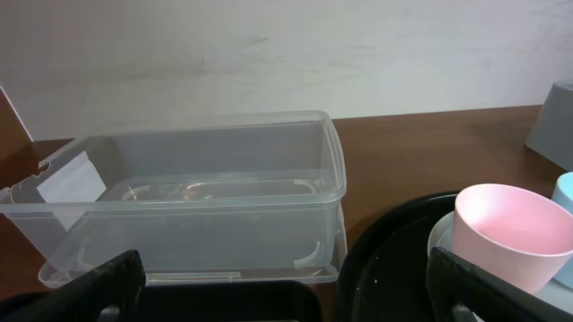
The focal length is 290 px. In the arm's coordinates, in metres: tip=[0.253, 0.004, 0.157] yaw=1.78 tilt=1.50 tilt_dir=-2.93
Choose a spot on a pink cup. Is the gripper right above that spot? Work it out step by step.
Pink cup: at (512, 236)
Going straight down, the gripper lands: below the picture
Gap right in the picture ≈ 0.182 m
Gap up in the picture ≈ 0.110 m
Picture right, in the arm's axes = (cos(yaw), sin(yaw)) = (cos(1.78), sin(1.78)) = (-0.208, 0.978)
Picture up, in the arm's axes = (-sin(yaw), cos(yaw)) = (-0.978, -0.208)
Move = gap right × picture right + gap up × picture up = 0.182 × (-0.208, 0.978) + 0.110 × (-0.978, -0.208) = (-0.145, 0.155) m
Target = tip + move = (0.253, 0.004) + (-0.145, 0.155) = (0.108, 0.159) m
Length of the move = √((-0.145)² + 0.155²) = 0.212 m
Lined up (within 0.02 m)? 0.212 ≥ 0.02, so no
